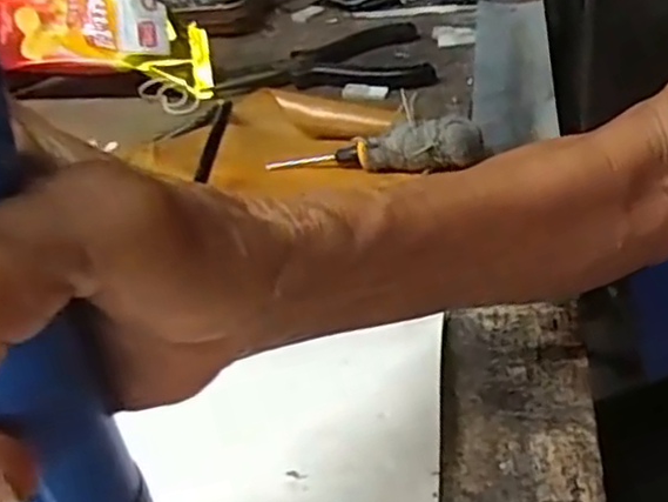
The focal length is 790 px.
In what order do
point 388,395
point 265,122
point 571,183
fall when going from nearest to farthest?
point 571,183 → point 388,395 → point 265,122

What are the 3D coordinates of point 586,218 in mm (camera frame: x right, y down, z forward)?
(92, -12, 276)

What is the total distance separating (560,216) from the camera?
0.27m

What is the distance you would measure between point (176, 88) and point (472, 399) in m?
0.35

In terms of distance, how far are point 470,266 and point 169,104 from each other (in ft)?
1.22

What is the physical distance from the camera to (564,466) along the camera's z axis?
0.28m

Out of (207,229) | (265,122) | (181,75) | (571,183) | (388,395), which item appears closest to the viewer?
(207,229)

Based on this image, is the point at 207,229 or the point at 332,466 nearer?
the point at 207,229

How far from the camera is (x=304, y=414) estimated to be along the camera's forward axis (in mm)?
306

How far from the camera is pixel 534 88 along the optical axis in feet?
1.65

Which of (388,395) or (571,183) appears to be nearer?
(571,183)

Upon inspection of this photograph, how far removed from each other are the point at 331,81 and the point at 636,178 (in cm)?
31.8

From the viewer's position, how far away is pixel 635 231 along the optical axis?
28.8 centimetres

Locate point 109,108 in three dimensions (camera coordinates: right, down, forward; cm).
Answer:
(-15.1, -10.0, 59.3)

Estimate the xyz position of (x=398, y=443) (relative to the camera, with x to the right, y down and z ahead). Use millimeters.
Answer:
(25, 70, 291)

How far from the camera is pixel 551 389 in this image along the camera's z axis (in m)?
0.30

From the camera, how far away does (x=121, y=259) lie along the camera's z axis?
0.15 meters

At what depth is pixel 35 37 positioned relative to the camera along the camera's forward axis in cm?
58.9

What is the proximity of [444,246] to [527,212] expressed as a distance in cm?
3.8

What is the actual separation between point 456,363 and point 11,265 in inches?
8.62

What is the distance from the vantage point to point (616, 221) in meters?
0.28

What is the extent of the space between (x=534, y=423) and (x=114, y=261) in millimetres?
197
